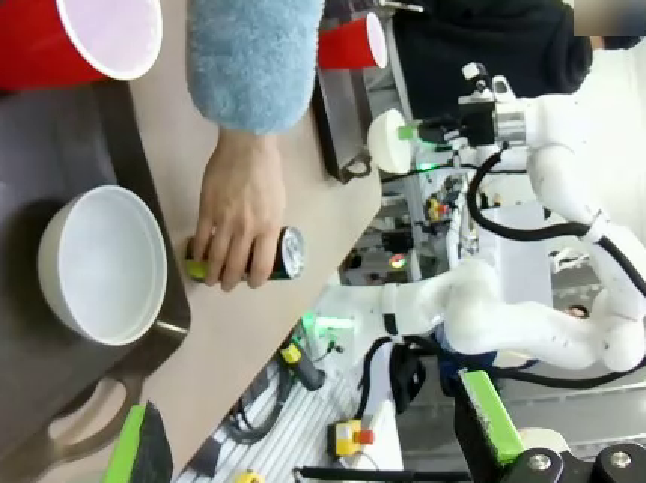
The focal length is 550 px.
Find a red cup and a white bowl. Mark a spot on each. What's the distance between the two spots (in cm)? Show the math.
Red cup: at (113, 15), depth: about 33.3 cm
White bowl: at (103, 267), depth: about 41.2 cm
Difference across the image: about 17.6 cm
Depth difference = 41.2 - 33.3 = 7.9 cm
Straight-line distance = sqrt(difference across the image^2 + depth difference^2) = sqrt(17.6^2 + 7.9^2) = 19.3 cm
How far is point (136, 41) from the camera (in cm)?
33.6
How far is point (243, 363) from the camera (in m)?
0.613
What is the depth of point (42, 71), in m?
0.313
